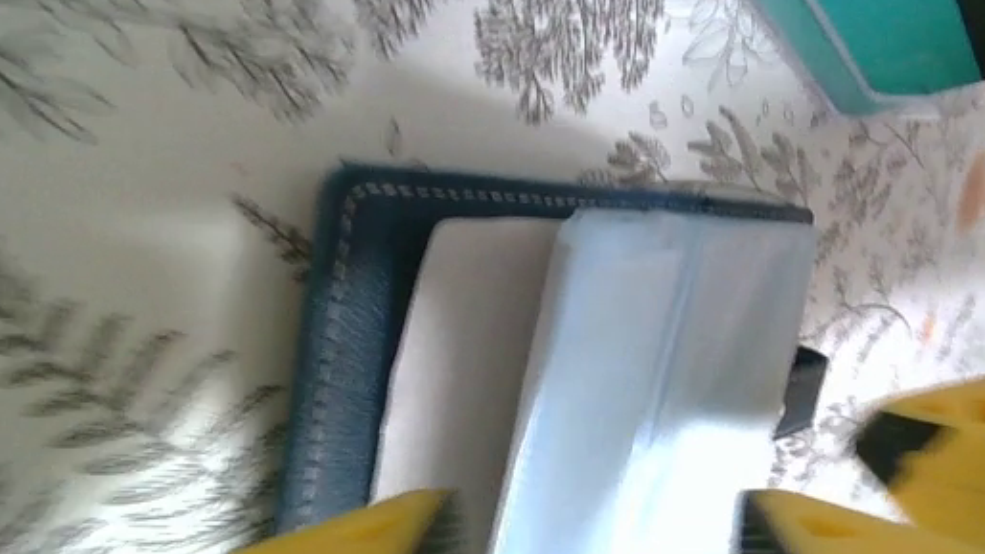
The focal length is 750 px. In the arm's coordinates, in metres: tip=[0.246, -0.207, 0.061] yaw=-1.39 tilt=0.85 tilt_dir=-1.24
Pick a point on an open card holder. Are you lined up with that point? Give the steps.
Open card holder: pixel (342, 347)
Going straight down, the gripper lands at: (401, 407)
Gap right in the picture: about -0.009 m
Gap up in the picture: about 0.014 m
Picture right, in the arm's axes = (cos(yaw), sin(yaw)) = (cos(-1.39), sin(-1.39)) = (0.180, -0.984)
Picture up, in the arm's axes = (-sin(yaw), cos(yaw)) = (0.984, 0.180)
Move = gap right * picture right + gap up * picture up = -0.009 * (0.180, -0.984) + 0.014 * (0.984, 0.180) = (0.012, 0.011) m
New position = tip + move = (0.246, -0.207) + (0.012, 0.011) = (0.258, -0.196) m
Length of the move = sqrt(0.012^2 + 0.011^2) = 0.016 m
Lined up (within 0.02 m)? 0.016 < 0.02, so yes
